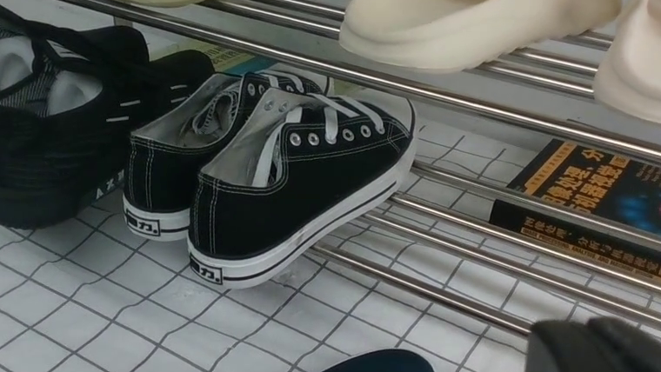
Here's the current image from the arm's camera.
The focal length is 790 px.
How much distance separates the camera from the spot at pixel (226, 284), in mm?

Approximately 579 mm.

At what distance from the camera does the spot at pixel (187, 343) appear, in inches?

Approximately 23.9 in.

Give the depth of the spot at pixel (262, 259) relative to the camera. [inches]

Approximately 22.9 in.

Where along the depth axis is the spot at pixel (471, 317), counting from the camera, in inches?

Approximately 25.9 in.

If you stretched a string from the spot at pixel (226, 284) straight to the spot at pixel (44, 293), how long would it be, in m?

Approximately 0.181 m.

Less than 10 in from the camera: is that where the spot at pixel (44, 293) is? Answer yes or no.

No.

